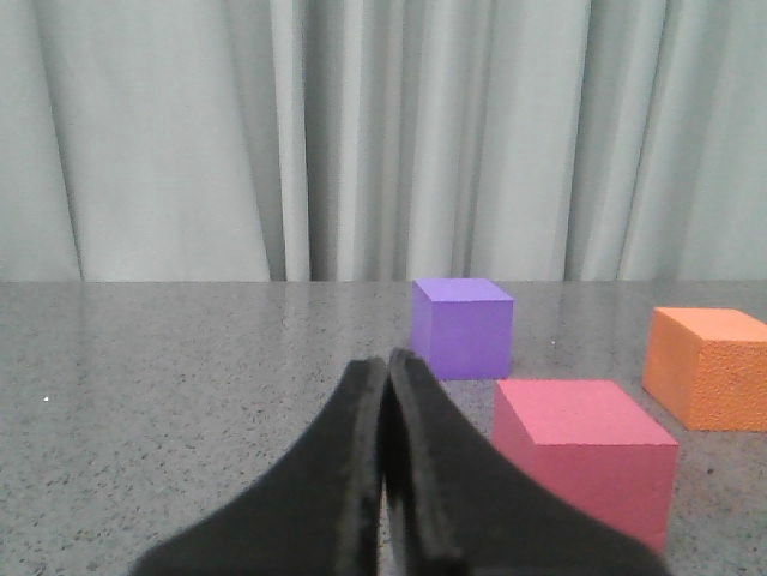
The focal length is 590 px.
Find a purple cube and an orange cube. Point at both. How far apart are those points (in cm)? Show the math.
Purple cube: at (461, 315), depth ≈ 41.6 cm
Orange cube: at (707, 353), depth ≈ 35.7 cm
Difference across the image ≈ 14.1 cm
Depth difference = 41.6 - 35.7 = 5.9 cm
Straight-line distance = √(difference across the image² + depth difference²) = √(14.1² + 5.9²) = 15.3 cm
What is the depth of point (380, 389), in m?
0.106
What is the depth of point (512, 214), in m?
0.699
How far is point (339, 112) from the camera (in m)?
0.647
